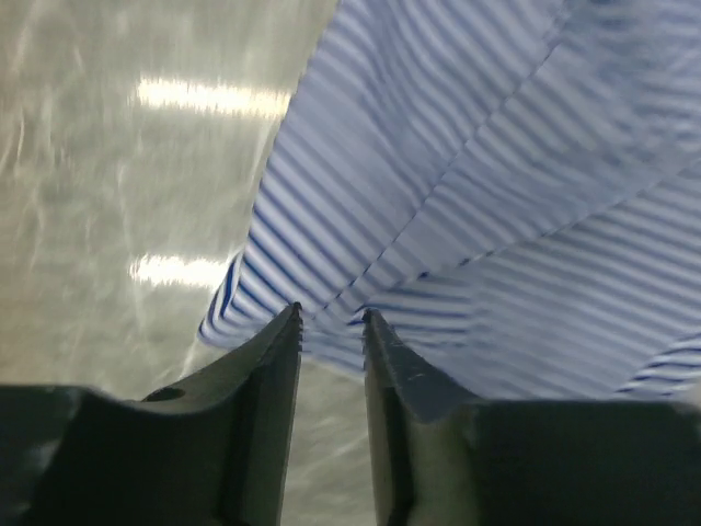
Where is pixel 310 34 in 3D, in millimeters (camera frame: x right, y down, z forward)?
(-20, -120, 221)

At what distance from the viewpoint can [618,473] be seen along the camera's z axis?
0.030 metres

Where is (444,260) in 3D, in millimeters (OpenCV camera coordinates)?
(51, -3, 229)

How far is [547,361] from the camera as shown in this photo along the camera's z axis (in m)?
0.269

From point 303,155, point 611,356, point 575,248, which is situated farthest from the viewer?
point 611,356

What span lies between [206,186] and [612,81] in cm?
21.7

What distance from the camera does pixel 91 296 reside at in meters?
0.251

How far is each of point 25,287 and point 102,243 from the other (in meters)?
0.055

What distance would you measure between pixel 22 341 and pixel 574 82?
0.340m

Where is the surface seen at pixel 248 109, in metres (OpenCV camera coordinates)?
(-0.054, -0.084, 0.229)

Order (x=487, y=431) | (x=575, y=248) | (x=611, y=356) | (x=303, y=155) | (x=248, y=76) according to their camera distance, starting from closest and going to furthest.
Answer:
1. (x=487, y=431)
2. (x=303, y=155)
3. (x=248, y=76)
4. (x=575, y=248)
5. (x=611, y=356)

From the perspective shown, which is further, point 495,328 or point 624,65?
point 495,328

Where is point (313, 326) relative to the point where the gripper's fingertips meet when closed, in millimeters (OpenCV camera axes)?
(-13, 14, 79)

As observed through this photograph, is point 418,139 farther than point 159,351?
No

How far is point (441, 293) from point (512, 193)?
66mm

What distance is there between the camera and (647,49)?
209mm

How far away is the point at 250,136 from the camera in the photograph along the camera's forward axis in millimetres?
232

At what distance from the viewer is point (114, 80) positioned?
0.223 m

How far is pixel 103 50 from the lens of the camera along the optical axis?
21.9 centimetres

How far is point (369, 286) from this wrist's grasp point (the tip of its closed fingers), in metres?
0.074

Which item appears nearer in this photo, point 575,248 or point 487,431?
point 487,431

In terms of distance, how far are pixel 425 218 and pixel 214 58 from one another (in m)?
0.138

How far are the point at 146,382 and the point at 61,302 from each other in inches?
2.70

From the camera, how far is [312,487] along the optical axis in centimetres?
28.9

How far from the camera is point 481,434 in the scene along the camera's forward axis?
33 mm

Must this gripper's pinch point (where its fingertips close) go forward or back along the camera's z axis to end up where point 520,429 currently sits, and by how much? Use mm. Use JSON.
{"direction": "back", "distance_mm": 117}

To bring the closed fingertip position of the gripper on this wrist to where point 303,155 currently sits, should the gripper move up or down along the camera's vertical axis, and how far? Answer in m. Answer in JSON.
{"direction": "up", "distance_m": 0.070}
